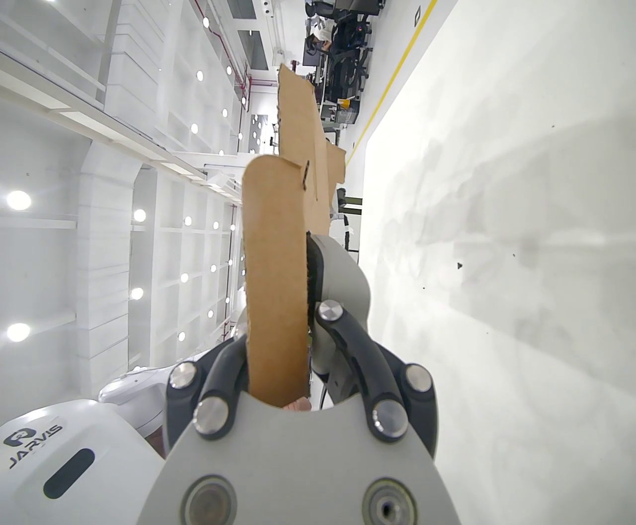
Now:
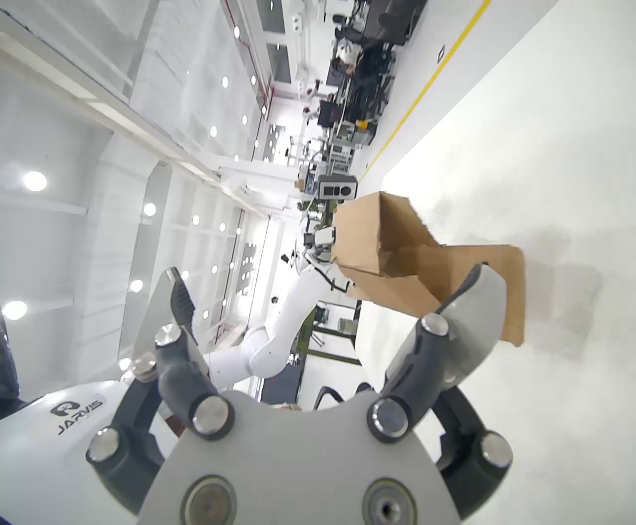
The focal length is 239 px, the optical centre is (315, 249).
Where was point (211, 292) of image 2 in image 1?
[213, 291]
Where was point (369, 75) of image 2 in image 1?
[346, 50]
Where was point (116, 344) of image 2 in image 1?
[125, 353]
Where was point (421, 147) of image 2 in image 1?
[399, 100]
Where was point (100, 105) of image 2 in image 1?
[73, 114]
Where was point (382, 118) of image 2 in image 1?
[364, 93]
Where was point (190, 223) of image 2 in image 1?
[183, 225]
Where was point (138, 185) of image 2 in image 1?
[124, 192]
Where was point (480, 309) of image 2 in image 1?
moved
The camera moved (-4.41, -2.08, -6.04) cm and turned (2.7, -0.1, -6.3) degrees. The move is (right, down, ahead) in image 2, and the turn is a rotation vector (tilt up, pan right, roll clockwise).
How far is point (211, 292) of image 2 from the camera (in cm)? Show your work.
Same point in image 1: (213, 291)
Lens distortion: small
Corrected for the turn = (213, 291) rotated by (-2.7, 0.1, 6.3) degrees = (208, 291)
Parallax in x = 208 − 211 = -3 px, too small to triangulate
Depth ≈ 582.3 cm
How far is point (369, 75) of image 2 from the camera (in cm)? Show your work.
Same point in image 1: (346, 50)
Lens distortion: too large to triangulate
Depth ≈ 326.1 cm
